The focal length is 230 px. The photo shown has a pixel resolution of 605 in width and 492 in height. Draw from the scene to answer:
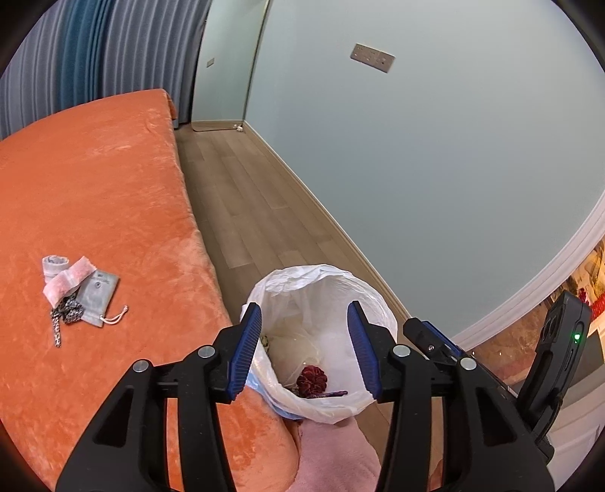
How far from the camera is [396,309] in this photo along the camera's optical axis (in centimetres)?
102.3

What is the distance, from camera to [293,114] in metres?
1.33

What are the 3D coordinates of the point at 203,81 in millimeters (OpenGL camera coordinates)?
(-826, 1365, -1446)

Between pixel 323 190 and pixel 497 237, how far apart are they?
37.04 inches

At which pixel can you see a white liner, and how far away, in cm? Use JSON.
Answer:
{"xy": [325, 271], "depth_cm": 40.3}

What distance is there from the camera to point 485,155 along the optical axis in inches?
22.47

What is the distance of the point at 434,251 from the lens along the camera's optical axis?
84.2cm

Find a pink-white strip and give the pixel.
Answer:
[68,280]

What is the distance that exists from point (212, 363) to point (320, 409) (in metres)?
0.24

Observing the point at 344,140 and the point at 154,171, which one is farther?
the point at 344,140

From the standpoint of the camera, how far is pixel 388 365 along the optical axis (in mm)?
75

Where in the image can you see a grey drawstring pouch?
(98, 291)

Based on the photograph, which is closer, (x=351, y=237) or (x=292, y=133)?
(x=351, y=237)

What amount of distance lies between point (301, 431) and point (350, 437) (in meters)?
0.09

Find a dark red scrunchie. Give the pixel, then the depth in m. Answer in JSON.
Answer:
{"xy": [312, 379], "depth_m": 0.437}

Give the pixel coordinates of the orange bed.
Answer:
[95,197]

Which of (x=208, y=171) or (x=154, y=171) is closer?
(x=154, y=171)

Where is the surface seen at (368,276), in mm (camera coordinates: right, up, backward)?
(326, -151, -1126)

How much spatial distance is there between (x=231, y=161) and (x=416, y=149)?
120.9cm

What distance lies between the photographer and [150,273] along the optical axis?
0.33 metres

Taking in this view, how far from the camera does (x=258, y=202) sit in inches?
50.89

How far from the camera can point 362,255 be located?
1.17 meters
